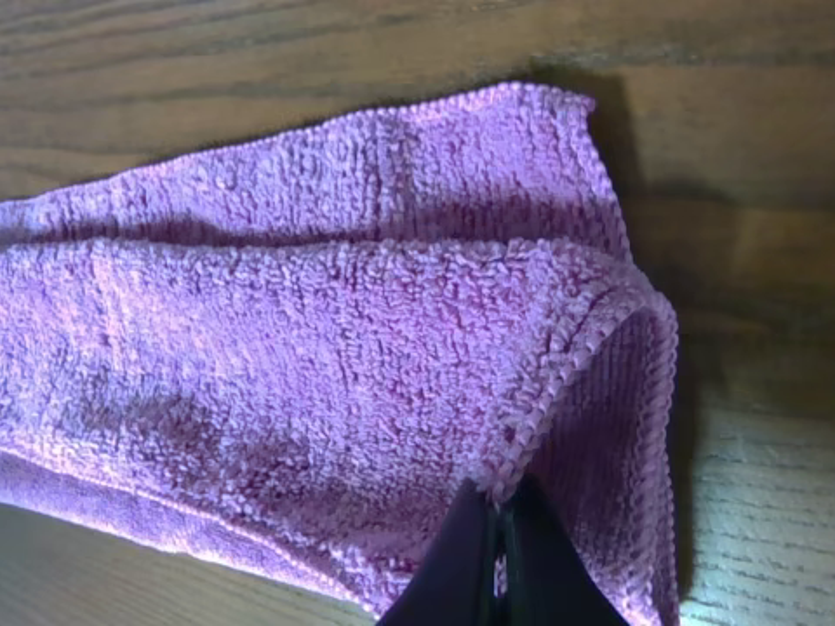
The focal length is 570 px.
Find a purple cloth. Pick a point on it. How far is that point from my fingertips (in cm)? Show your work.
Where the fingertips would meet: pixel (491, 517), depth: about 9.5 cm
Purple cloth: pixel (294, 327), depth: about 13.9 cm
Ahead = object depth - fingertip depth = 13.9 - 9.5 = 4.4 cm
Right of the fingertips: about -4.8 cm
Down from the fingertips: about -3.1 cm
Distance = sqrt(ahead^2 + right^2 + down^2) = sqrt(4.4^2 + (-4.8)^2 + (-3.1)^2) = 7.2 cm
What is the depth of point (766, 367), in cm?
10.7
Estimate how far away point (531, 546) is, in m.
0.068
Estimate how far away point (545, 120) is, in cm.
11.1
